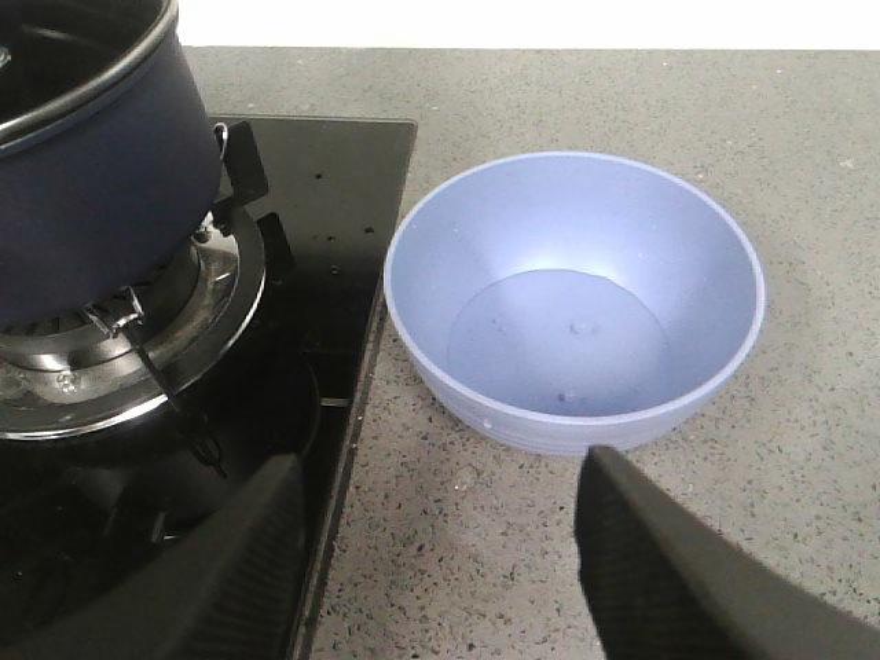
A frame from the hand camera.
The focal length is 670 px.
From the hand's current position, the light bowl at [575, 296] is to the right.
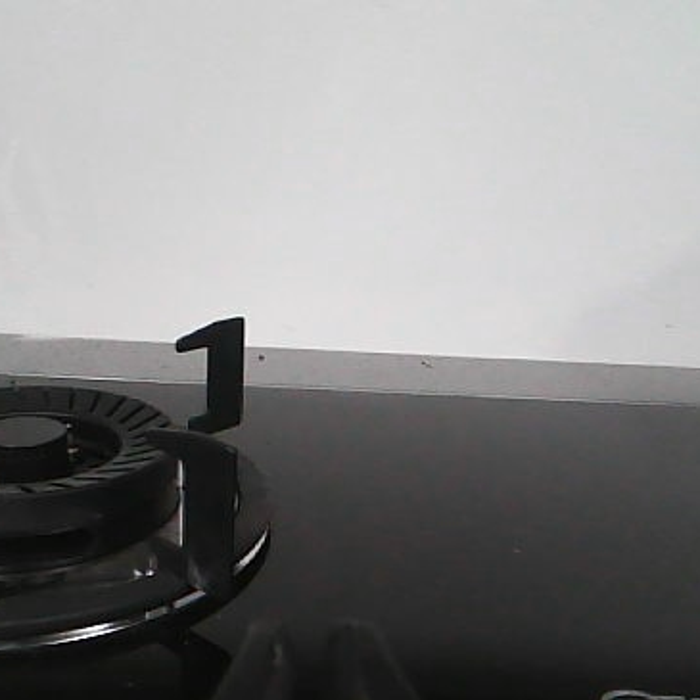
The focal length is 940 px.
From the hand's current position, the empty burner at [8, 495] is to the left.
